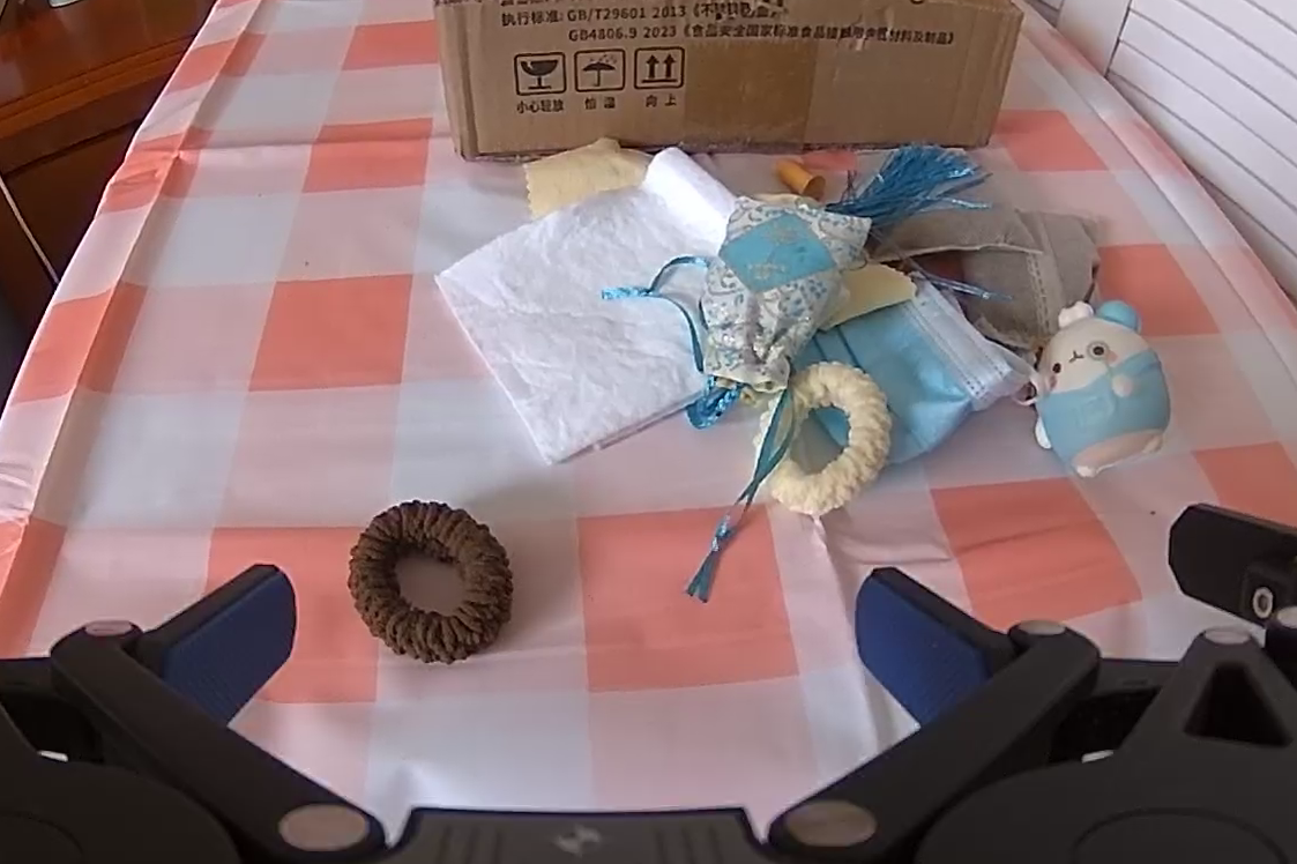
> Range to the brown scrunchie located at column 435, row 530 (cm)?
Looks like 23.2 centimeters.
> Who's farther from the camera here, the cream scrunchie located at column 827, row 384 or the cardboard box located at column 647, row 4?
The cardboard box is more distant.
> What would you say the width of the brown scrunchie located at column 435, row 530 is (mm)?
It's about 44 millimeters across.
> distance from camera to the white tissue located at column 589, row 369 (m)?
The white tissue located at column 589, row 369 sits about 0.280 meters away.
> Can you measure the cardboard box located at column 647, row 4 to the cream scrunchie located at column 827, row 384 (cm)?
Roughly 16.8 centimeters in a straight line.
